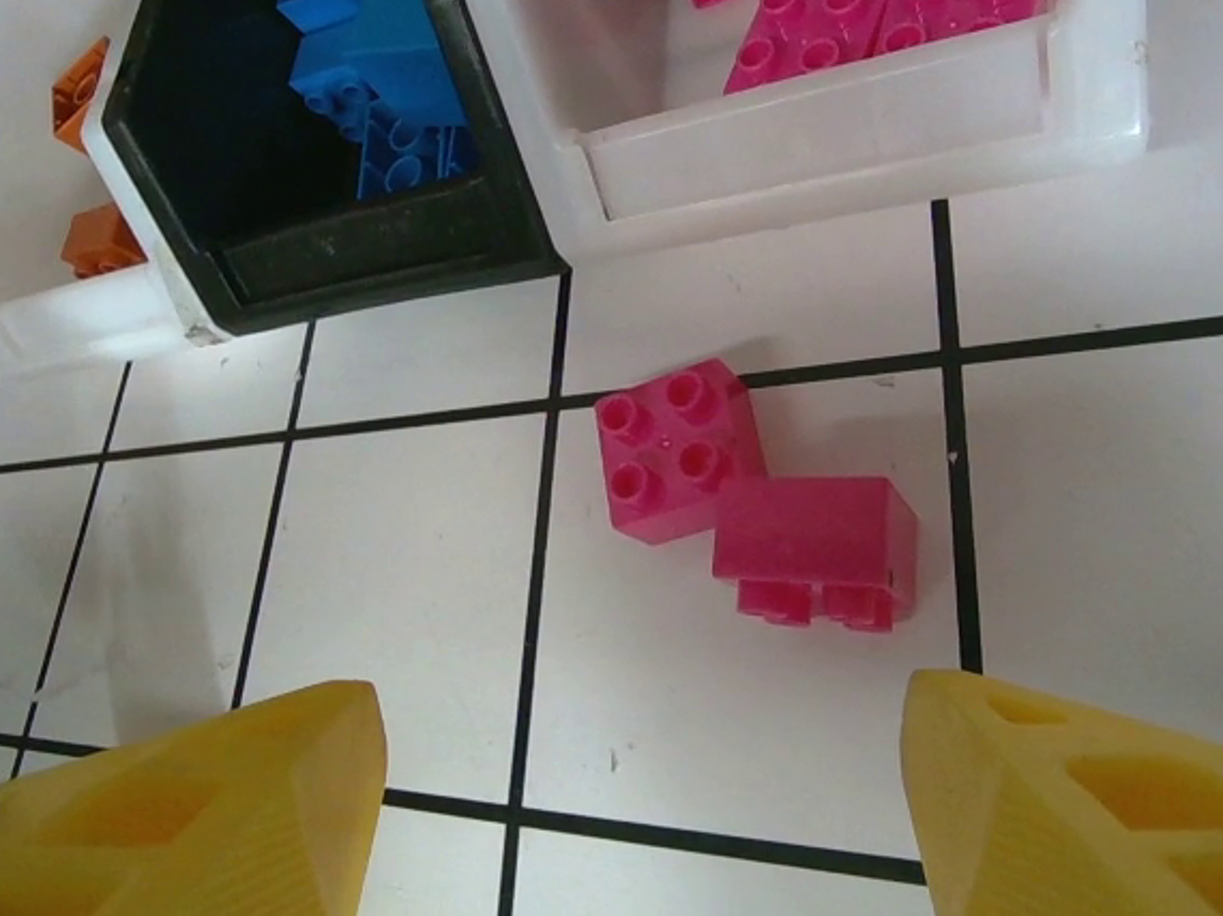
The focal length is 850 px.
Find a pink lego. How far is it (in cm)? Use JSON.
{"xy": [679, 432], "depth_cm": 18.2}
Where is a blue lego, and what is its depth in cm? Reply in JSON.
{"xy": [393, 52], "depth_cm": 21.4}
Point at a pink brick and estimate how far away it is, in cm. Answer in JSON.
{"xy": [814, 550], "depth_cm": 15.0}
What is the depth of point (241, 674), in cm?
24.7
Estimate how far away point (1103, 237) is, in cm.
17.4
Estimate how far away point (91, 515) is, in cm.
30.8
